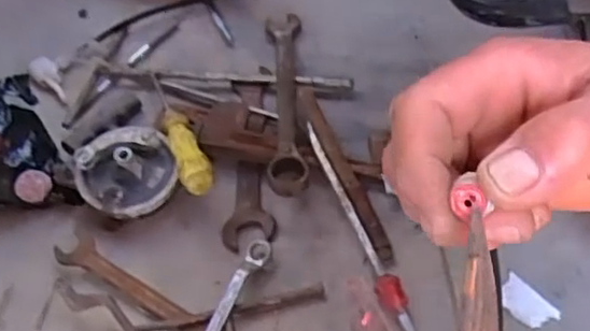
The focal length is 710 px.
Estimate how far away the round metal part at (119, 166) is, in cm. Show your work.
Edges: (73, 173), (178, 173)
Actual size ≈ 10.5 cm
Size in pixels = 178 - 73 = 105 px
Distance from the camera = focal length × actual size / size in pixels = 710 × 10.5 / 105 = 71.0 cm
